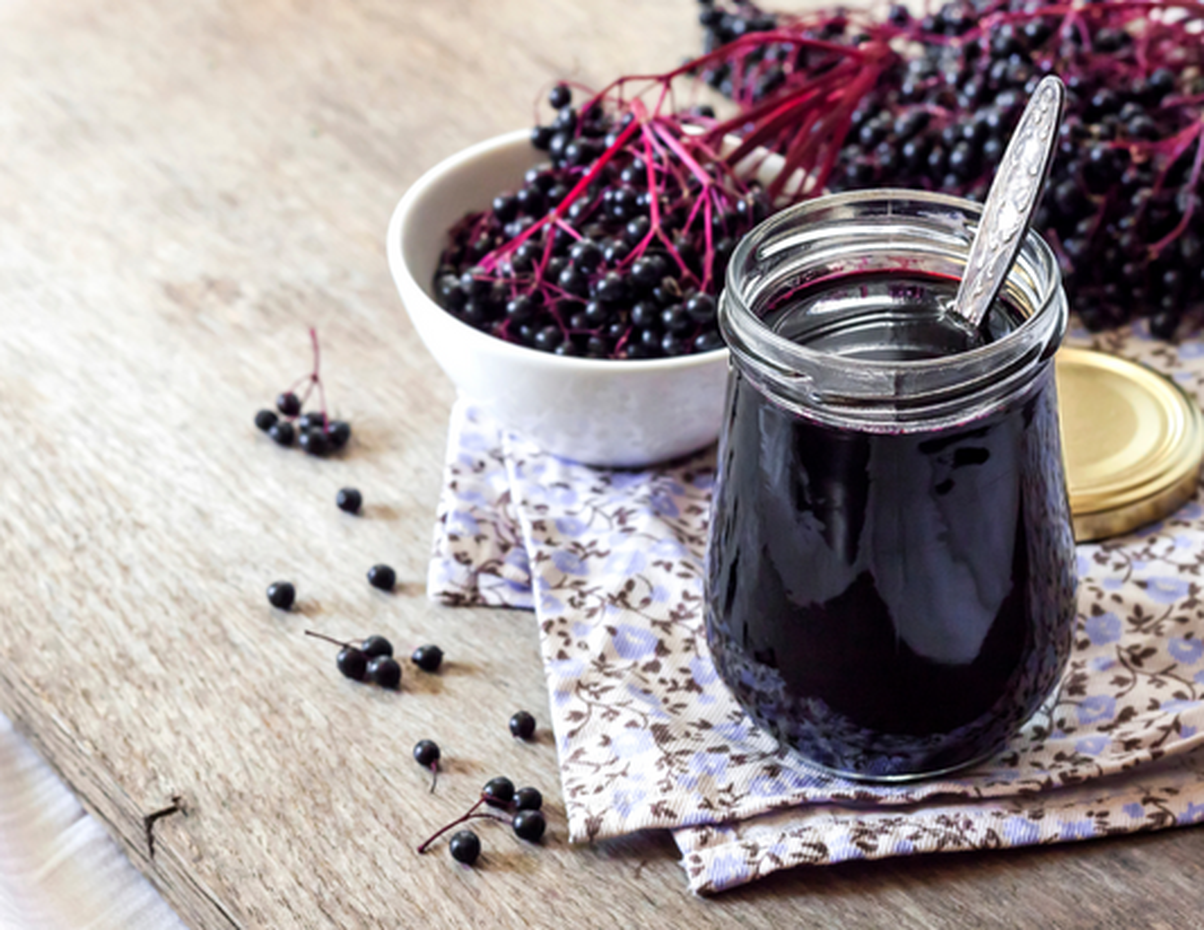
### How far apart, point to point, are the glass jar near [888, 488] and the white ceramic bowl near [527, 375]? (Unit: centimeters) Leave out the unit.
13.6

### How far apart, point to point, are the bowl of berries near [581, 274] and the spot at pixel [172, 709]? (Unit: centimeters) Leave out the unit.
14.4

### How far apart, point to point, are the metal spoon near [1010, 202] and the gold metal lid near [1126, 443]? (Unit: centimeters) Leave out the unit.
13.9

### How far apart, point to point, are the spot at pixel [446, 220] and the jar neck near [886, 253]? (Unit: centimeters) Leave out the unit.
16.8

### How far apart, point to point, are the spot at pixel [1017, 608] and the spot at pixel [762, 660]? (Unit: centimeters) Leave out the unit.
5.4

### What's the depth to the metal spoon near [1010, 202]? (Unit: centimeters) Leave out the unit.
42.2

